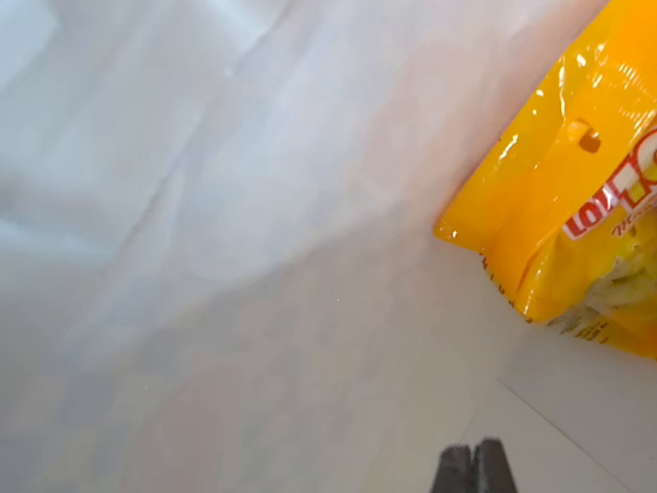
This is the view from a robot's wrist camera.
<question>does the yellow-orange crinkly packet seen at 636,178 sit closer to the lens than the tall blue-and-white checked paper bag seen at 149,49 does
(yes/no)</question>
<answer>No</answer>
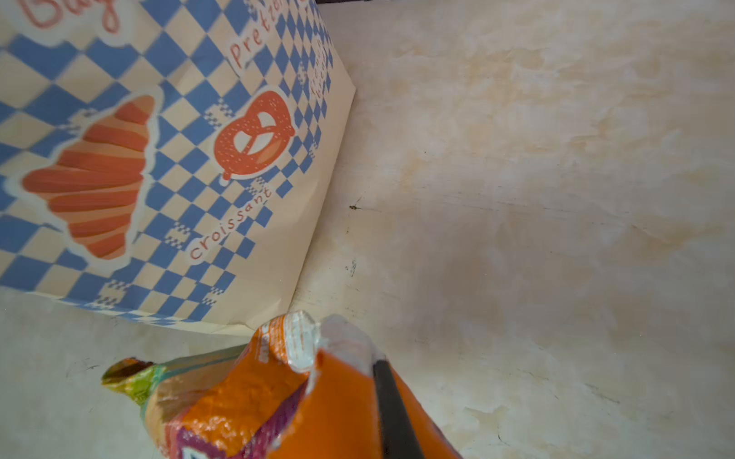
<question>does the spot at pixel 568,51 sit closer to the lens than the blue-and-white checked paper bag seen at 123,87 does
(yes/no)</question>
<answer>No</answer>
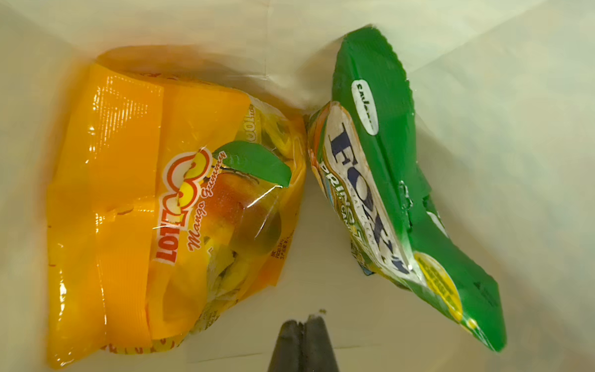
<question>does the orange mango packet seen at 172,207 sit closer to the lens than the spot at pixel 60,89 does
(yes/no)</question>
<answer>No</answer>
